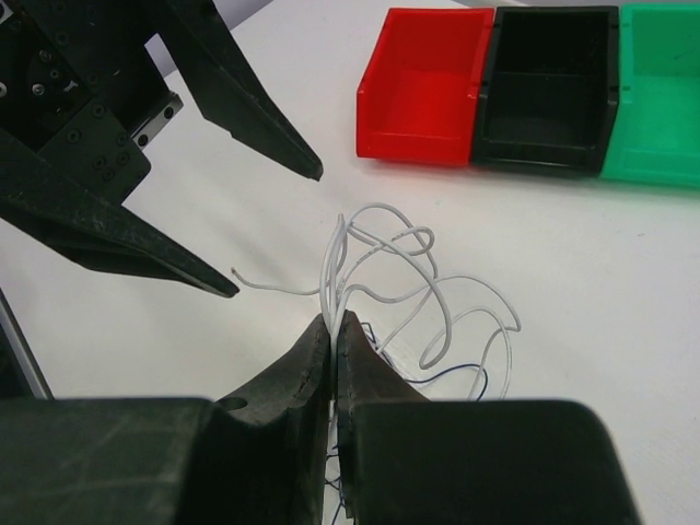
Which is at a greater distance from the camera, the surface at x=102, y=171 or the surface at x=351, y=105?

The surface at x=351, y=105

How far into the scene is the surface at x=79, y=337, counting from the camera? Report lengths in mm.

449 mm

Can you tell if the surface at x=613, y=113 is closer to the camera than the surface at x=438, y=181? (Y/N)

Y

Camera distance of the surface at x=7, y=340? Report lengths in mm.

455 mm

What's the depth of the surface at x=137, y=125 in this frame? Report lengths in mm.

205 mm

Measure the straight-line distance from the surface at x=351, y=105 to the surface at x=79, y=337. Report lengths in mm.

410 mm

